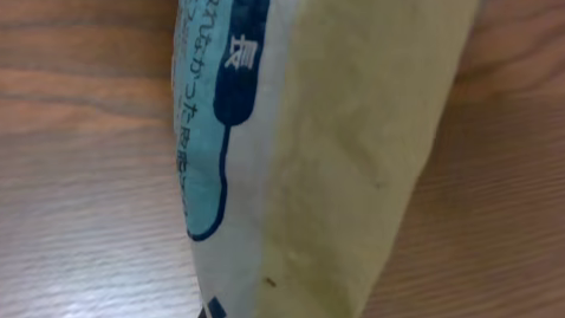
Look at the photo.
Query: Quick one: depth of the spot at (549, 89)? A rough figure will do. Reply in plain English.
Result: The camera sees the spot at (549, 89) at a depth of 0.27 m.
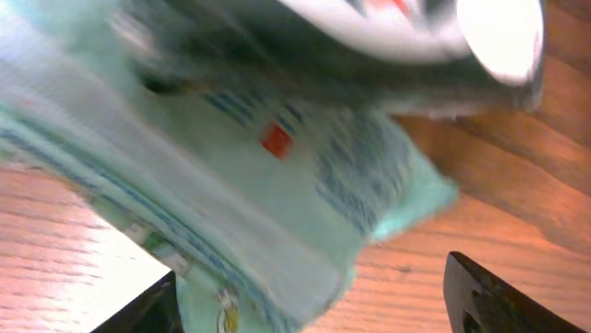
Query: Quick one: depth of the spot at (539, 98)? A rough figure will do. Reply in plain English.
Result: The camera sees the spot at (539, 98) at a depth of 0.10 m.
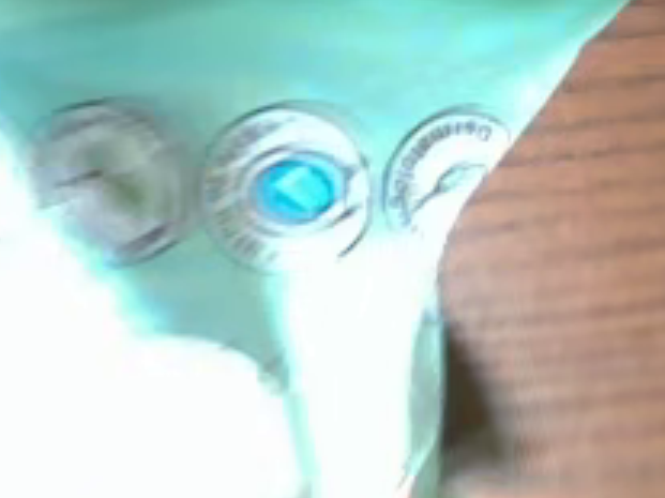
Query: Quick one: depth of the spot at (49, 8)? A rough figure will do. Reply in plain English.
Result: The camera sees the spot at (49, 8) at a depth of 0.10 m.
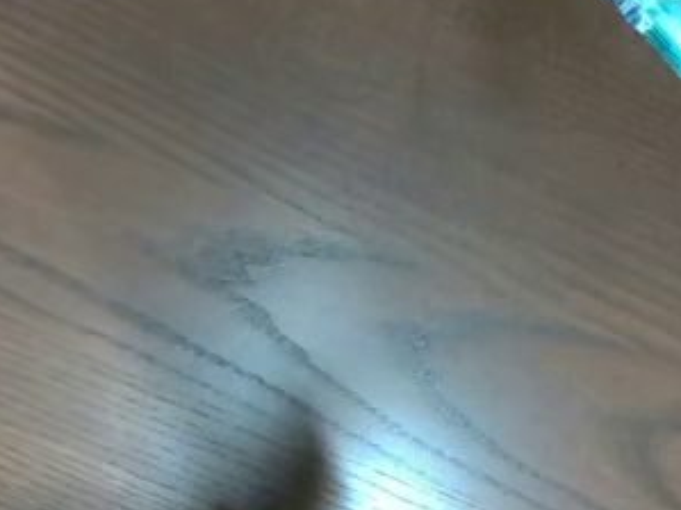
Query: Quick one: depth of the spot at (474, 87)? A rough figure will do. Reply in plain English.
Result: The camera sees the spot at (474, 87) at a depth of 0.31 m.
